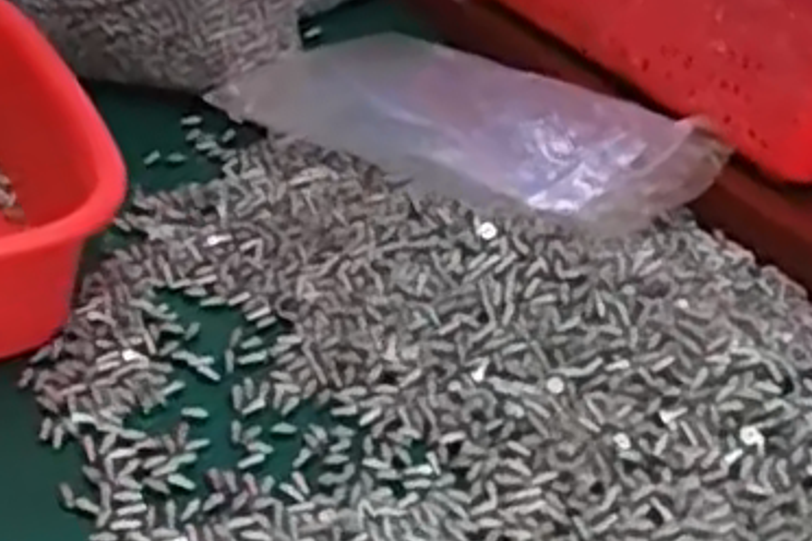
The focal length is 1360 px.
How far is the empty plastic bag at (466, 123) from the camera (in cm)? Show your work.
Opposite edges: (258, 66), (697, 198)
True span ≈ 21.4 cm
Span in the image = √((697 - 258)² + (198 - 66)²) = 458 px
Depth = focal length · true span / span in the image = 1360 · 21.4 / 458 = 63.5 cm
